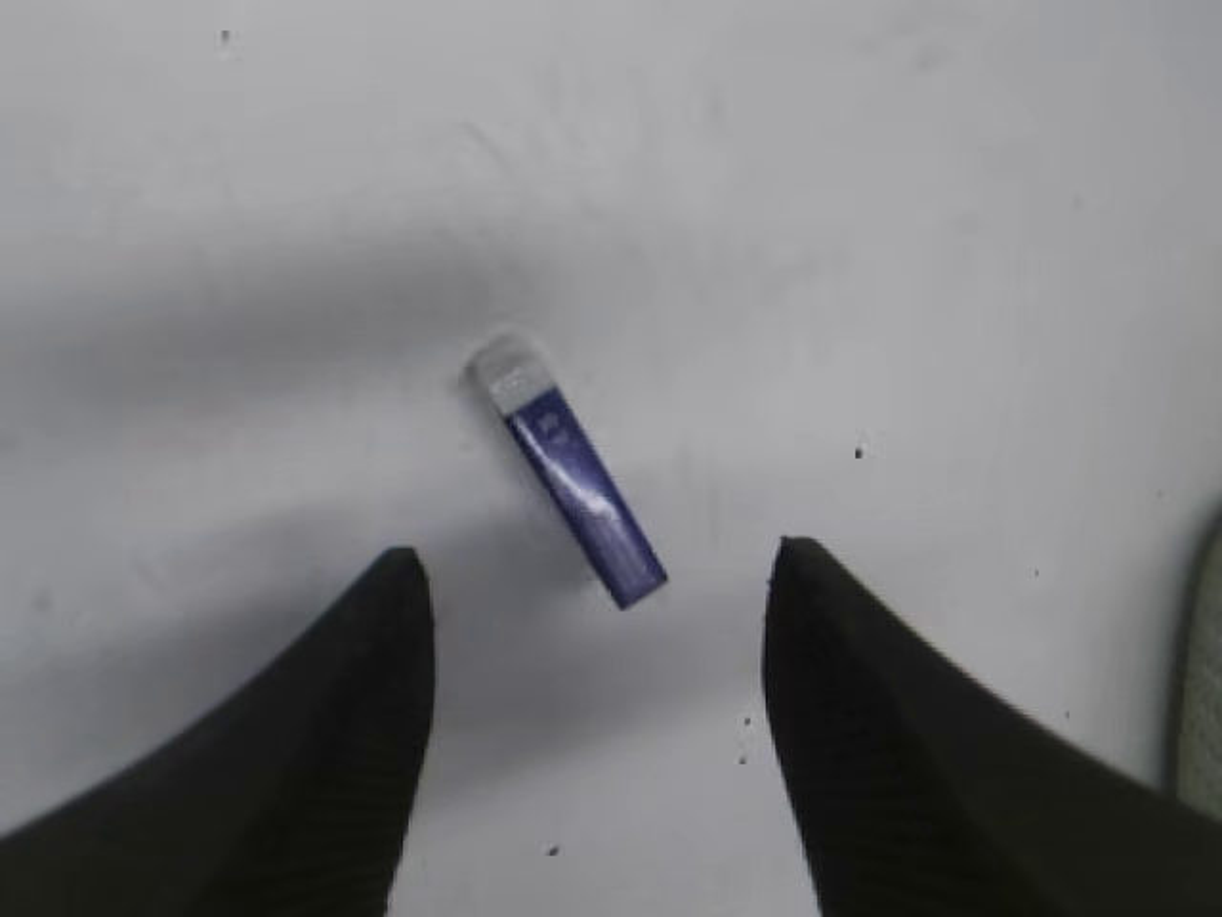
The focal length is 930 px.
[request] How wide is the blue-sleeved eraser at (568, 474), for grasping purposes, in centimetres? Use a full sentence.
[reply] Width-wise, the blue-sleeved eraser at (568, 474) comes in at 1.1 cm.
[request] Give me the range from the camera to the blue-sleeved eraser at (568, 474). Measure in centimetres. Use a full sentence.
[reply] The camera is separated from the blue-sleeved eraser at (568, 474) by 16.2 cm.
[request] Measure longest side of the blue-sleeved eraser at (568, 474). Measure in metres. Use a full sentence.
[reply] Measured end to end, the blue-sleeved eraser at (568, 474) is approximately 0.054 m.
